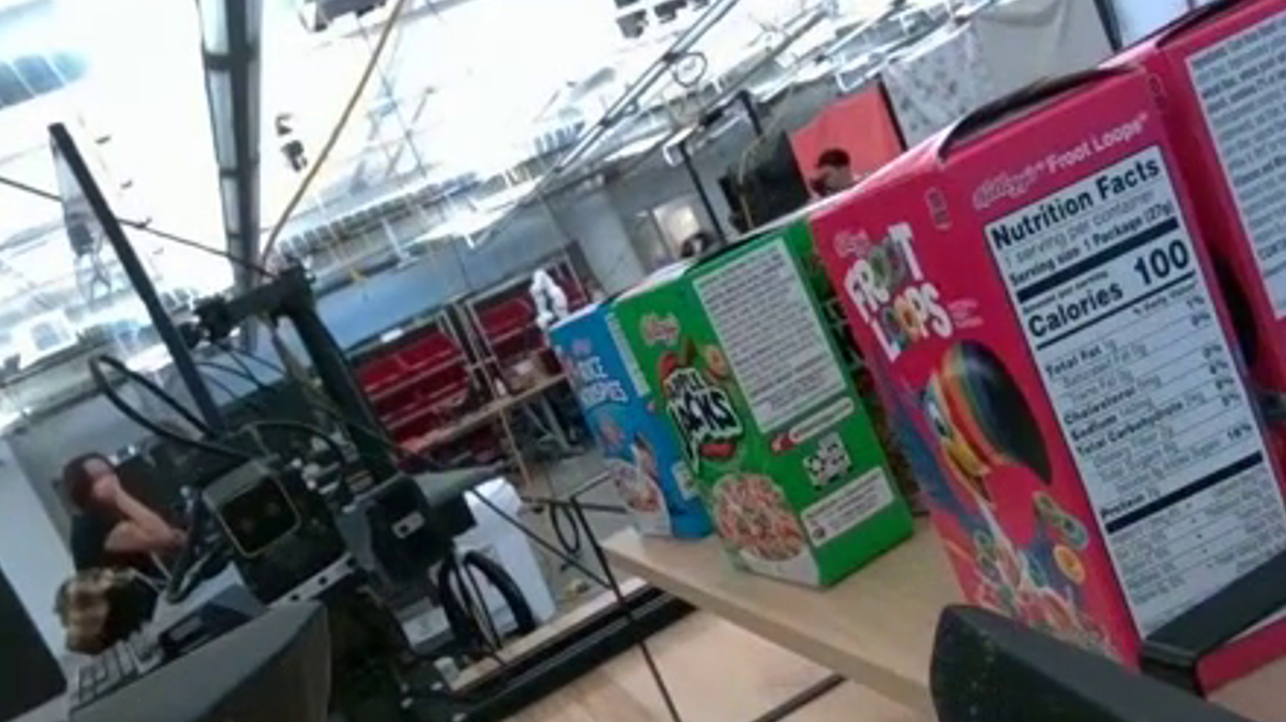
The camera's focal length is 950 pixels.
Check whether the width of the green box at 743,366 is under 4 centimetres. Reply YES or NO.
NO

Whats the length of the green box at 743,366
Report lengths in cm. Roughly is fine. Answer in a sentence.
Along its longest axis, the green box at 743,366 measures 12 centimetres.

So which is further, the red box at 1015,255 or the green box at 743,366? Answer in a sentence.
When the red box at 1015,255 and the green box at 743,366 are compared by camera distance, the farther is the green box.

